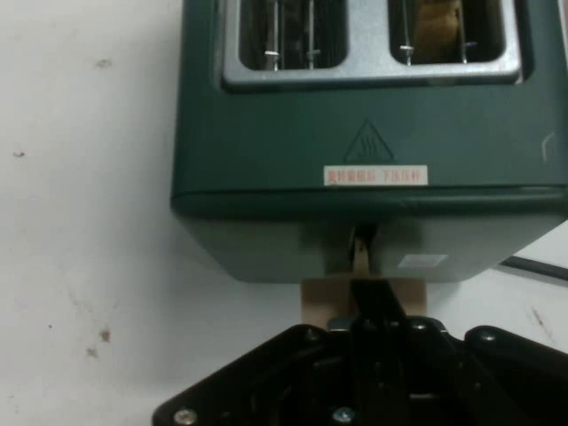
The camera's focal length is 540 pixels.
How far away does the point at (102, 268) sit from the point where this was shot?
around 13.4 inches

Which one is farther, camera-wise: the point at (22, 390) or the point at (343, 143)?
the point at (22, 390)

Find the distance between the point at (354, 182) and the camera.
around 6.4 inches

